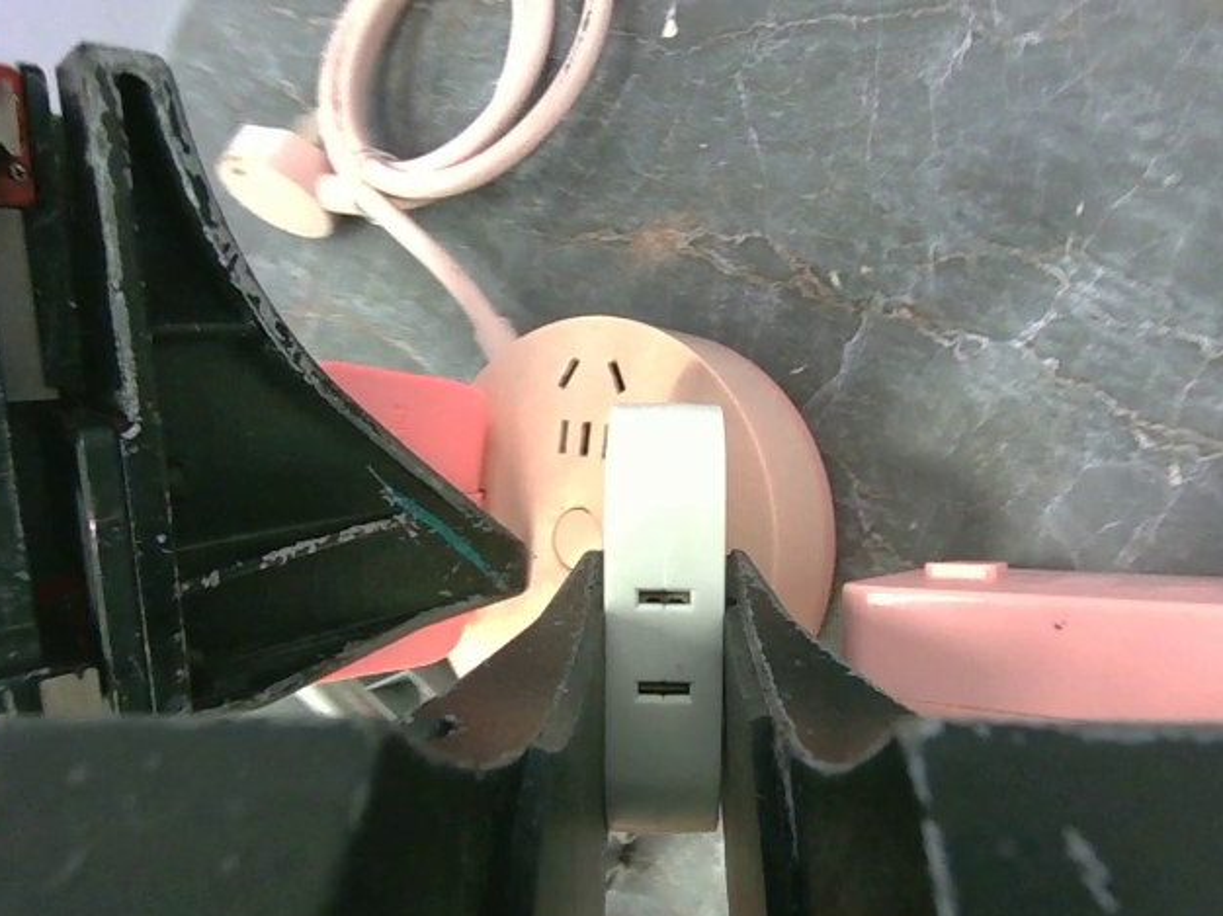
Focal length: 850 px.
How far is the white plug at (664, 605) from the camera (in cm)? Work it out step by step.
Real size ≈ 6.0 cm
Opposite edges: (664, 405), (664, 831)
Apparent size = 831 − 405 = 426 px
Depth = focal length × real size ÷ apparent size = 850 × 6.0 ÷ 426 = 12.0 cm
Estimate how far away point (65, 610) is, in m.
0.123
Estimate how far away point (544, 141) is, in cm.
23.8
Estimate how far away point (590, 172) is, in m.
0.229
